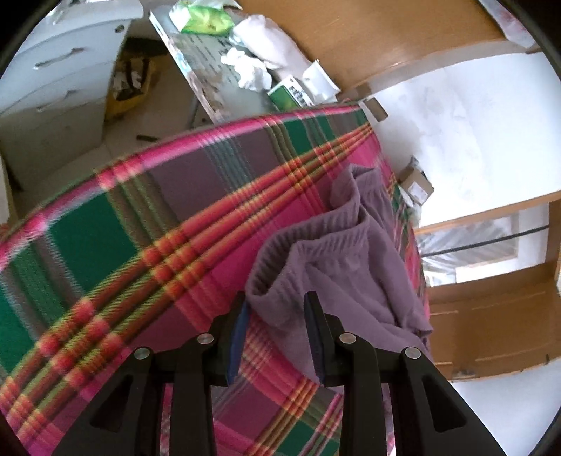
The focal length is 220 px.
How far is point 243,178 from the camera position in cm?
14.5

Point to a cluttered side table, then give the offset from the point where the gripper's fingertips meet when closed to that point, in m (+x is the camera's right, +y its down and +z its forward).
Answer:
[225,91], offset (-0.096, -0.301, 0.177)

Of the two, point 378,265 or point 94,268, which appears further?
point 378,265

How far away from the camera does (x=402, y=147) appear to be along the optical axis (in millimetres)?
1105

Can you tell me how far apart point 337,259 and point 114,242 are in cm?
16.1

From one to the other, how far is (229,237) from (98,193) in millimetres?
82

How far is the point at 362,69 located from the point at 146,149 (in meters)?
0.83

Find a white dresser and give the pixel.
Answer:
(59, 87)

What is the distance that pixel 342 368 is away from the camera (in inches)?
2.70

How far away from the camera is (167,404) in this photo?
0.08m

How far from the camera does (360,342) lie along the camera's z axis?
75 mm

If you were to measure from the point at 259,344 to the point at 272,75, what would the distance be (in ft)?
1.59

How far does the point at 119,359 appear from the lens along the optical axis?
0.07 metres

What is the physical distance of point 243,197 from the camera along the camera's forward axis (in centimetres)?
14.3

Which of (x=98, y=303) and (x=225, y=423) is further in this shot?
(x=225, y=423)

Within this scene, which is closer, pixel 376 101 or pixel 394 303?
pixel 394 303

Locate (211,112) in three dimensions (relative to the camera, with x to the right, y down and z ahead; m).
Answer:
(-0.109, -0.208, 0.293)

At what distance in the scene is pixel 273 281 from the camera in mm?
141

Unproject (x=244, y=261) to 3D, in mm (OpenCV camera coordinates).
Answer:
(-22, 13, 135)
